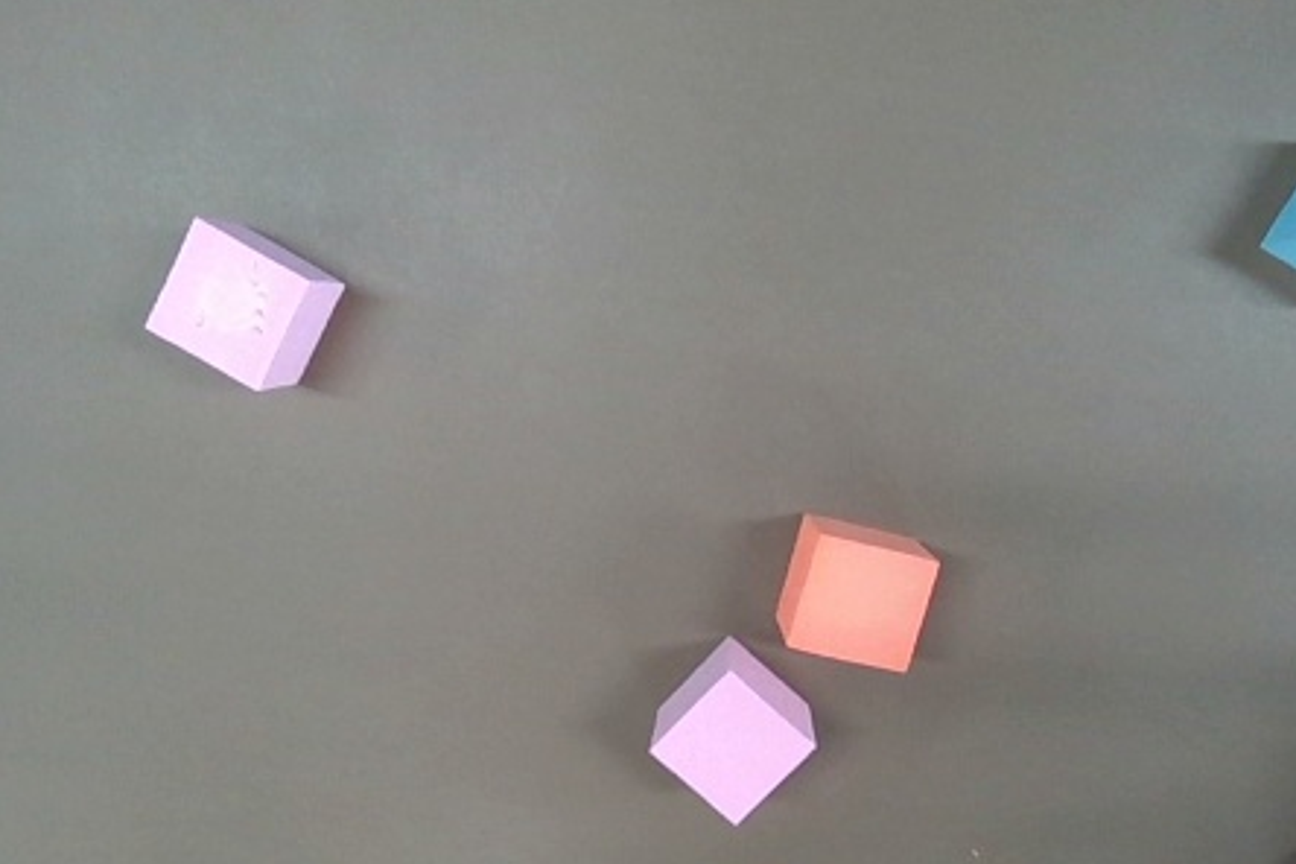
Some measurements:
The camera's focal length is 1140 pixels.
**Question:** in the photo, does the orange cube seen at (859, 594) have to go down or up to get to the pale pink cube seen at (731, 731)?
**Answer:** down

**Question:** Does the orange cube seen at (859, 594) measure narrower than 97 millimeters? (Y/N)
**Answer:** Y

